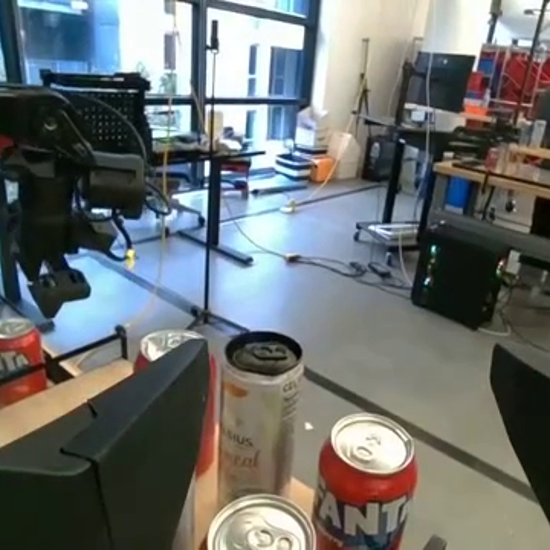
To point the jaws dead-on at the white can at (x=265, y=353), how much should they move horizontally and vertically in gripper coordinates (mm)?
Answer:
47 millimeters left and 117 millimeters down.
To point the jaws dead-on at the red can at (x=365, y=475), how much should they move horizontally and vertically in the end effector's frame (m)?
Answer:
0.019 meters right and 0.163 meters down.
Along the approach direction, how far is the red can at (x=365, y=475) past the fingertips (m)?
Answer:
0.140 meters.
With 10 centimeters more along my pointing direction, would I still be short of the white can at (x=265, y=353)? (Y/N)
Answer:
Y.
